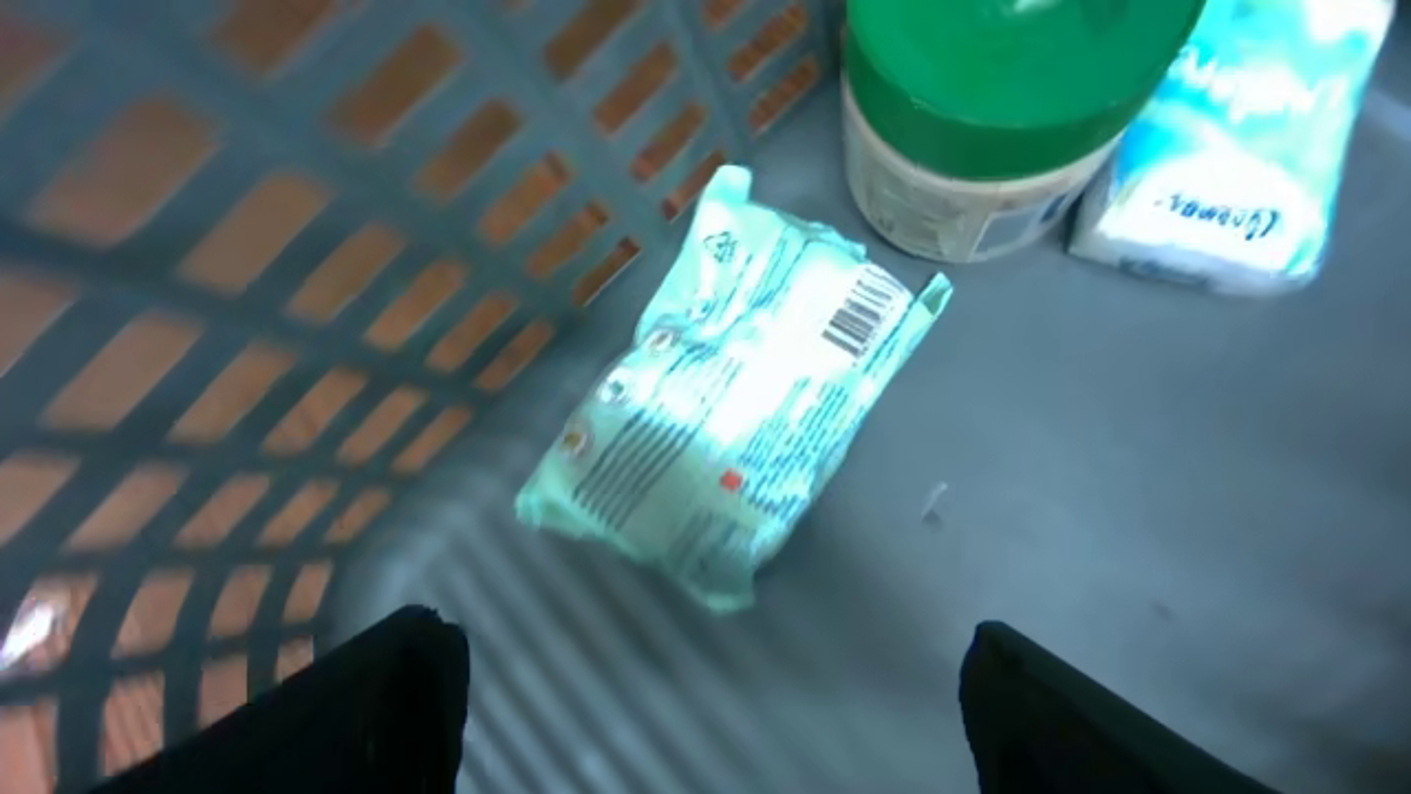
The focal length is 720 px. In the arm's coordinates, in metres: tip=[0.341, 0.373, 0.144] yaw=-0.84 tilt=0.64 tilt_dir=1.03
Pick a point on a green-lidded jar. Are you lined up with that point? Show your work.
Green-lidded jar: pixel (1004, 111)
Going straight down, the gripper lands at: (792, 575)
Offset right in the image ~ 0.050 m
Offset up in the image ~ 0.096 m
Image right, in the arm's axes = (cos(yaw), sin(yaw)) = (cos(-0.84), sin(-0.84)) = (0.667, -0.745)
Image up, in the arm's axes = (-sin(yaw), cos(yaw)) = (0.745, 0.667)
Move = offset right * image right + offset up * image up = 0.050 * (0.667, -0.745) + 0.096 * (0.745, 0.667) = (0.105, 0.027) m
Goal = tip + move = (0.341, 0.373) + (0.105, 0.027) = (0.446, 0.400) m
Length of the move = sqrt(0.105**2 + 0.027**2) = 0.108 m
Lined up (within 0.02 m)? 0.108 >= 0.02, so no
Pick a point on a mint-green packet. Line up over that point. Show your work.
Mint-green packet: pixel (739, 409)
Going straight down, the gripper lands at: (792, 575)
Offset right in the image ~ -0.012 m
Offset up in the image ~ 0.047 m
Image right, in the arm's axes = (cos(yaw), sin(yaw)) = (cos(-0.84), sin(-0.84)) = (0.667, -0.745)
Image up, in the arm's axes = (-sin(yaw), cos(yaw)) = (0.745, 0.667)
Move = offset right * image right + offset up * image up = -0.012 * (0.667, -0.745) + 0.047 * (0.745, 0.667) = (0.027, 0.040) m
Goal = tip + move = (0.341, 0.373) + (0.027, 0.040) = (0.368, 0.413) m
Length of the move = sqrt(0.027**2 + 0.040**2) = 0.048 m
Lined up already (within 0.02 m)? 0.048 >= 0.02, so no
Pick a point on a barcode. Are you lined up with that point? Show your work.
Barcode: pixel (858, 323)
Going straight down, the gripper lands at: (792, 575)
Offset right in the image ~ 0.021 m
Offset up in the image ~ 0.071 m
Image right, in the arm's axes = (cos(yaw), sin(yaw)) = (cos(-0.84), sin(-0.84)) = (0.667, -0.745)
Image up, in the arm's axes = (-sin(yaw), cos(yaw)) = (0.745, 0.667)
Move = offset right * image right + offset up * image up = 0.021 * (0.667, -0.745) + 0.071 * (0.745, 0.667) = (0.067, 0.032) m
Goal = tip + move = (0.341, 0.373) + (0.067, 0.032) = (0.408, 0.405) m
Length of the move = sqrt(0.067**2 + 0.032**2) = 0.074 m
Lined up (within 0.02 m)? 0.074 >= 0.02, so no
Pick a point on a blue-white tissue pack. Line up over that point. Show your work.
Blue-white tissue pack: pixel (1224, 164)
Going straight down, the gripper lands at: (792, 575)
Offset right in the image ~ 0.112 m
Offset up in the image ~ 0.107 m
Image right, in the arm's axes = (cos(yaw), sin(yaw)) = (cos(-0.84), sin(-0.84)) = (0.667, -0.745)
Image up, in the arm's axes = (-sin(yaw), cos(yaw)) = (0.745, 0.667)
Move = offset right * image right + offset up * image up = 0.112 * (0.667, -0.745) + 0.107 * (0.745, 0.667) = (0.154, -0.012) m
Goal = tip + move = (0.341, 0.373) + (0.154, -0.012) = (0.495, 0.361) m
Length of the move = sqrt(0.154**2 + (-0.012)**2) = 0.154 m
Lined up already (within 0.02 m)? 0.154 >= 0.02, so no
